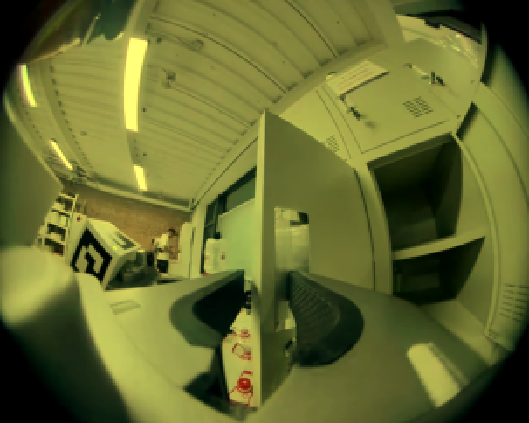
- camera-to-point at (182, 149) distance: 1.96m
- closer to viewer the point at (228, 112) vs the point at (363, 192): the point at (363, 192)
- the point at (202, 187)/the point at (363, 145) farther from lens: the point at (202, 187)
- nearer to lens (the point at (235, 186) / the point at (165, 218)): the point at (235, 186)
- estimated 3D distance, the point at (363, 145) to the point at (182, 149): 2.69m
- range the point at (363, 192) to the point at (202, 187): 3.74m
